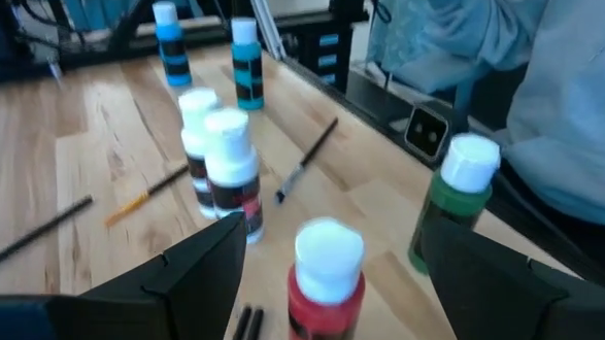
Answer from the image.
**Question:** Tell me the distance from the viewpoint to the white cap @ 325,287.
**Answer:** Roughly 12.3 cm.

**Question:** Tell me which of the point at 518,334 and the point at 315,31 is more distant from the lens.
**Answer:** My answer is the point at 315,31.

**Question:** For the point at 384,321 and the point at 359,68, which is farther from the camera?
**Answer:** That would be the point at 359,68.

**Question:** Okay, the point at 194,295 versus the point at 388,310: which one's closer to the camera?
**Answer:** The point at 194,295 is closer to the camera.

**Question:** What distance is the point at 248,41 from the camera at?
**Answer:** Around 37.1 cm.

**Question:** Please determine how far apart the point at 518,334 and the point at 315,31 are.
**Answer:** approx 68.7 cm

